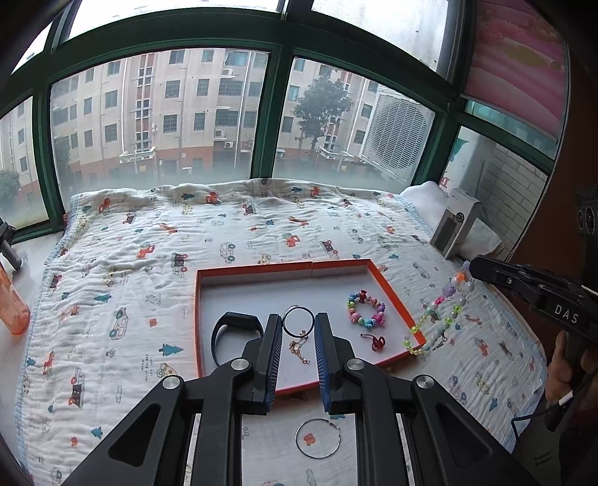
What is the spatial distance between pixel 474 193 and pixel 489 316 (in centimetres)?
83.3

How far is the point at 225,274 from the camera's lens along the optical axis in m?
0.33

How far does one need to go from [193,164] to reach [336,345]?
21.55 inches

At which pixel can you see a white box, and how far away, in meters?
(454, 228), 0.483 meters

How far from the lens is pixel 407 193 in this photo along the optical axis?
70.5cm

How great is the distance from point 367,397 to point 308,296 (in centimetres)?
29.2

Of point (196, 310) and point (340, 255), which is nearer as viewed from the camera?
point (196, 310)

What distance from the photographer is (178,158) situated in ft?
1.50

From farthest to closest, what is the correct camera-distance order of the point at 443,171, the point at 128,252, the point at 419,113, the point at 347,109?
the point at 443,171
the point at 419,113
the point at 347,109
the point at 128,252

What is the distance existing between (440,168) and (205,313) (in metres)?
0.90

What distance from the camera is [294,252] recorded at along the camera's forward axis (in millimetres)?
432

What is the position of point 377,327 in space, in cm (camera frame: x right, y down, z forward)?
(11.9, 10.3, 32.6)

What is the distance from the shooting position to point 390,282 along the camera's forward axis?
0.42m

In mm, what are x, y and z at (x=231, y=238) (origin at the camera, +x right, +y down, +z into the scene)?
(-130, -41, 424)

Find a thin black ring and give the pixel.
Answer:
(303,311)

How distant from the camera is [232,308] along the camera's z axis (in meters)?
0.31

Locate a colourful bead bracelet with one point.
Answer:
[366, 311]

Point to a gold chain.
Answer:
[295,350]

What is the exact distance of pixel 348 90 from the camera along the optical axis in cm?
48.1

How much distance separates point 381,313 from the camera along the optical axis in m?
0.33

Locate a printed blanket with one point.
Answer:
(150, 262)

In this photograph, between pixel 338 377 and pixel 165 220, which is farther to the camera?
pixel 165 220

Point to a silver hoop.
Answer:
[318, 437]
